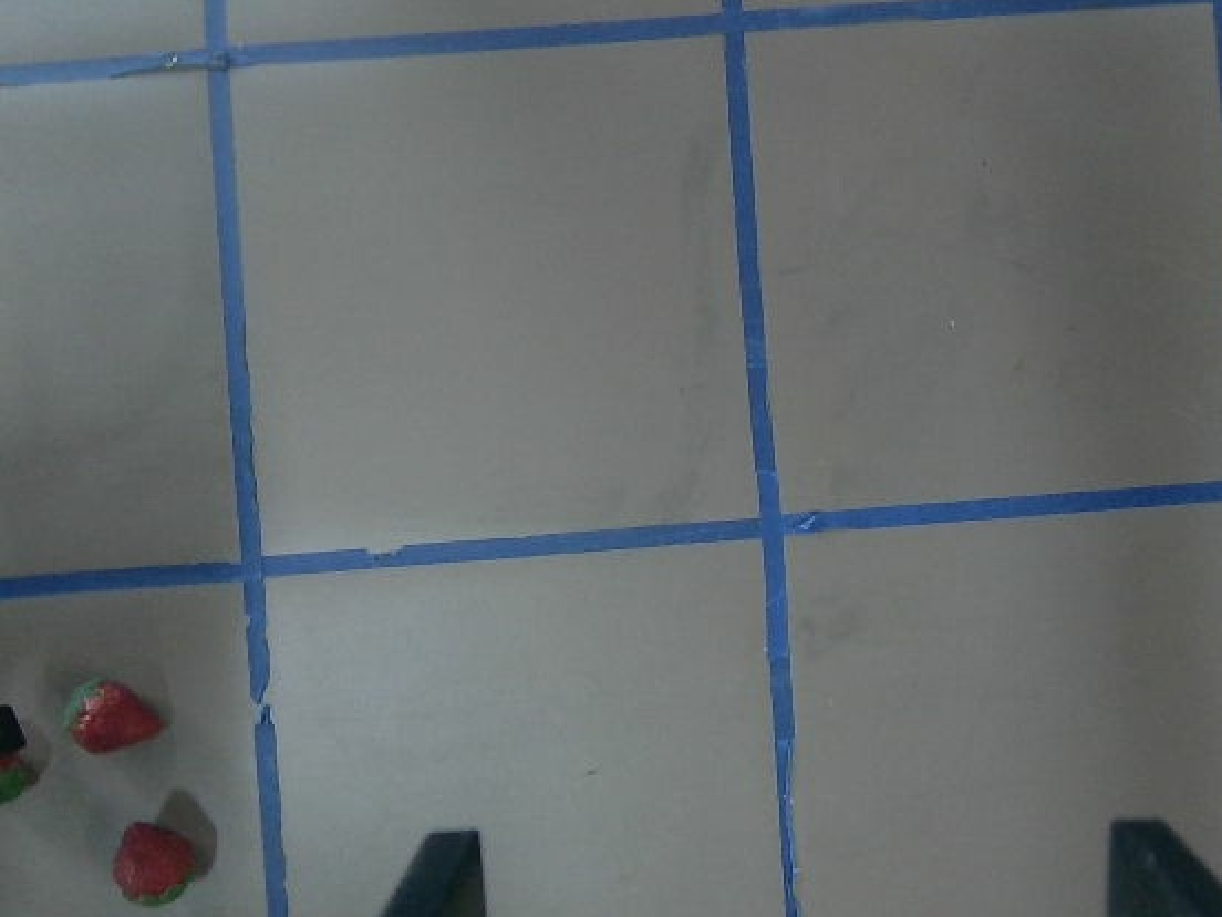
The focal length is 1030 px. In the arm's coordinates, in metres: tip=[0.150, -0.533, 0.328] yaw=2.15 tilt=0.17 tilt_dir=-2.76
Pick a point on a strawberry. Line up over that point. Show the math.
Strawberry: at (105, 718)
Where the gripper would land: (724, 646)
Gap right in the image ≈ -0.277 m
Gap up in the image ≈ -0.024 m
Image right, in the arm's axes = (cos(yaw), sin(yaw)) = (cos(2.15), sin(2.15)) = (-0.547, 0.837)
Image up, in the arm's axes = (-sin(yaw), cos(yaw)) = (-0.837, -0.547)
Move = gap right * image right + gap up * image up = -0.277 * (-0.547, 0.837) + (-0.024) * (-0.837, -0.547) = (0.172, -0.219) m
Target = tip + move = (0.150, -0.533) + (0.172, -0.219) = (0.322, -0.752) m
Distance to move = sqrt(0.172^2 + (-0.219)^2) = 0.278 m
Lined up already (within 0.02 m)? 0.278 >= 0.02, so no
